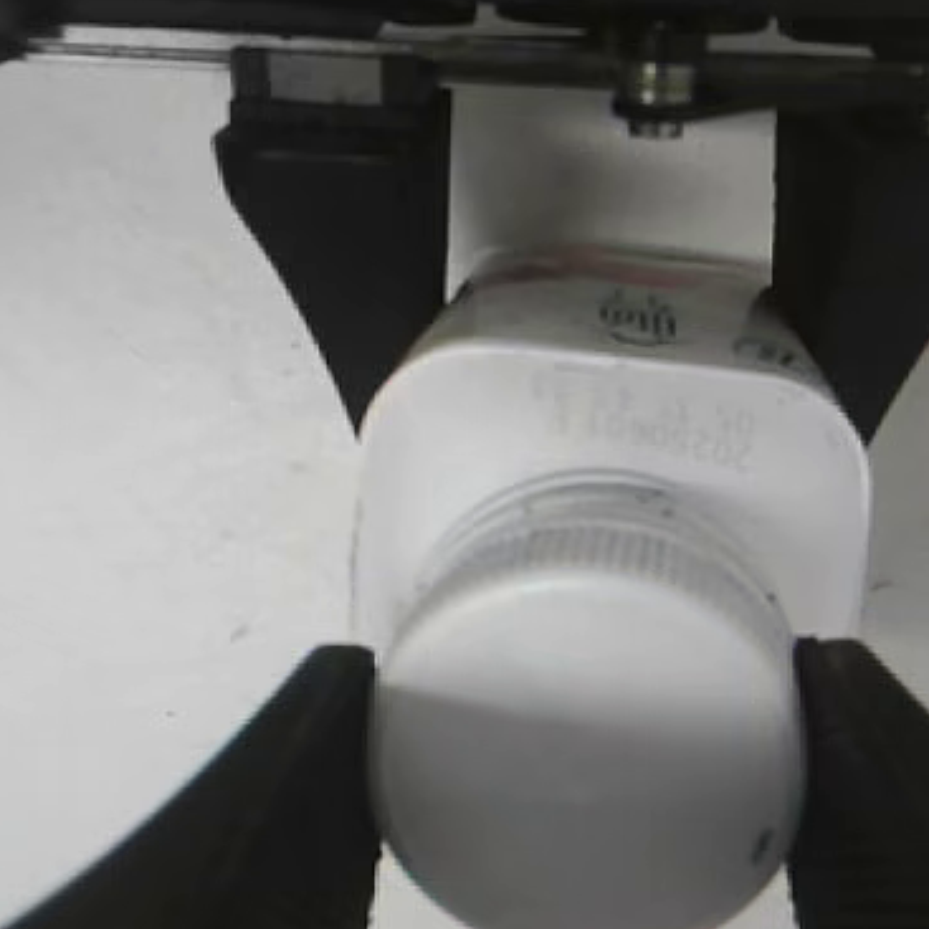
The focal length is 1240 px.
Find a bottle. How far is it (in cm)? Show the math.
Location: (621, 413)
Edges: (349, 584), (856, 621)
Size in the image = sqrt((856 - 349)**2 + (621 - 584)**2) = 508 px
Actual size ~ 5.7 cm
Distance = focal length * actual size / size in the image = 1240 * 5.7 / 508 = 13.9 cm
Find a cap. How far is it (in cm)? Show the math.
Location: (583, 768)
Edges: (375, 721), (798, 721)
Size in the image = 798 - 375 = 423 px
Actual size ~ 3.7 cm
Distance = focal length * actual size / size in the image = 1240 * 3.7 / 423 = 10.8 cm
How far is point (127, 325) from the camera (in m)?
0.23
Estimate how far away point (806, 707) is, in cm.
11.0
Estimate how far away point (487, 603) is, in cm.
10.6
